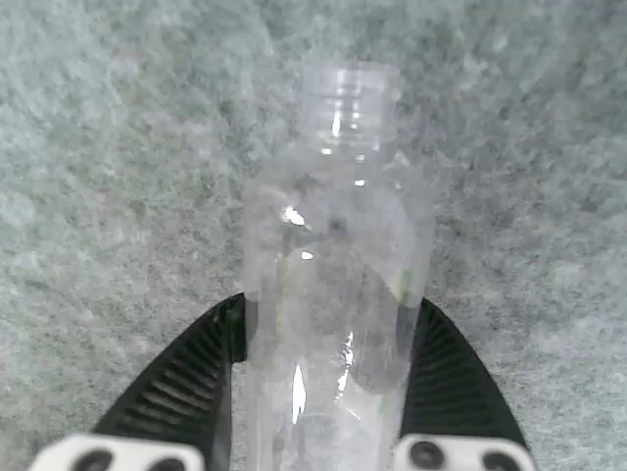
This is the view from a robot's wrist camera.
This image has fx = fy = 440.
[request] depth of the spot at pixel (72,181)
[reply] Roughly 12.2 centimetres from the viewpoint.
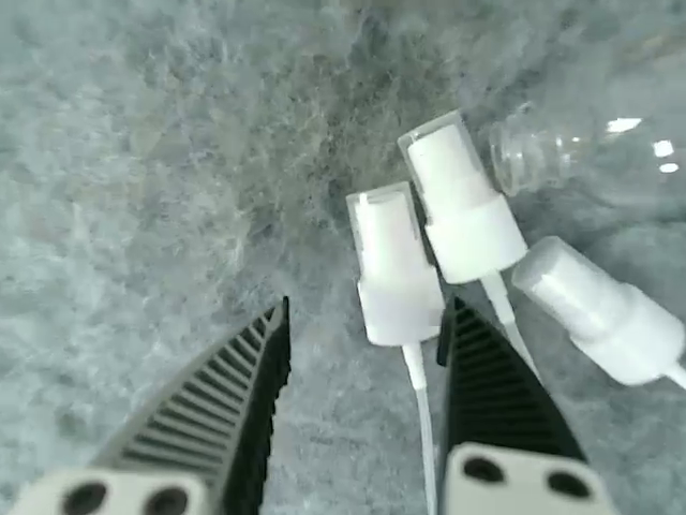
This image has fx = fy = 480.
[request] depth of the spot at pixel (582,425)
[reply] Roughly 14.5 centimetres from the viewpoint.
